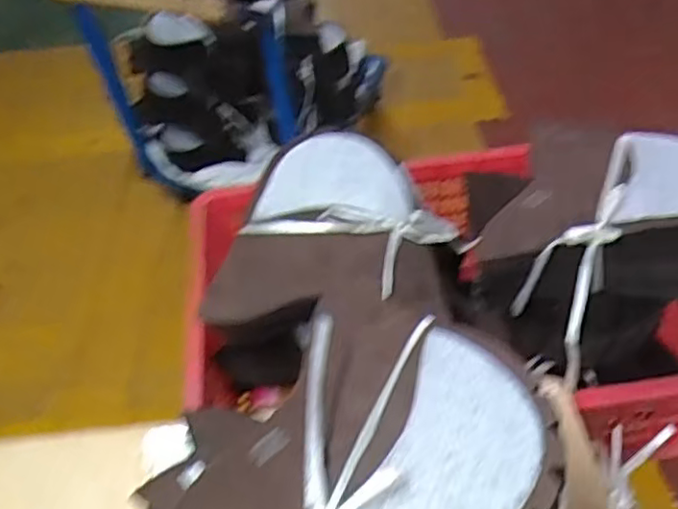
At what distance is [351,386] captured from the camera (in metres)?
0.46

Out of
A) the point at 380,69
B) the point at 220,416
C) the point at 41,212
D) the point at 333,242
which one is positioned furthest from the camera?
the point at 380,69

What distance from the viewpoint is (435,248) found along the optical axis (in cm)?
65.2

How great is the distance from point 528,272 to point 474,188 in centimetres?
20.2

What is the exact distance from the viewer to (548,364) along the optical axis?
0.66 m

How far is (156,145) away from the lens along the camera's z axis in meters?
1.65

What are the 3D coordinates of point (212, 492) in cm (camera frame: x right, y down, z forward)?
(-8.3, 15.6, 42.5)

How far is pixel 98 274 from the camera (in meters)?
1.71

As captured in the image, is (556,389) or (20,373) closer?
(556,389)

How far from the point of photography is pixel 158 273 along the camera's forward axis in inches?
67.06

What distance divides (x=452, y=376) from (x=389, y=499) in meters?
0.10

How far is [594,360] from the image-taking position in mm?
654

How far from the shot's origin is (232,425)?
569 mm

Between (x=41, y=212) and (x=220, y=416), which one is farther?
(x=41, y=212)

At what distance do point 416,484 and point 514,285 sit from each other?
0.27 metres

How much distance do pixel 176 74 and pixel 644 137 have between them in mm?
1205

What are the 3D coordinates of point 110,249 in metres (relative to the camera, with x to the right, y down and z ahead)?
(-0.613, -0.014, 1.746)

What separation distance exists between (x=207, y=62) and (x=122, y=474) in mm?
1191

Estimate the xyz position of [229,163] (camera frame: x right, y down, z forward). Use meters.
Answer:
(-0.276, -0.227, 1.628)

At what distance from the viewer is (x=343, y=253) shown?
64.9 centimetres

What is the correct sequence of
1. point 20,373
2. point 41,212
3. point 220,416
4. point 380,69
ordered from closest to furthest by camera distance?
point 220,416, point 20,373, point 41,212, point 380,69

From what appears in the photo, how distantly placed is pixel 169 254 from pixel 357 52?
2.524 ft

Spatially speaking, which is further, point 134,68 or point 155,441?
point 134,68
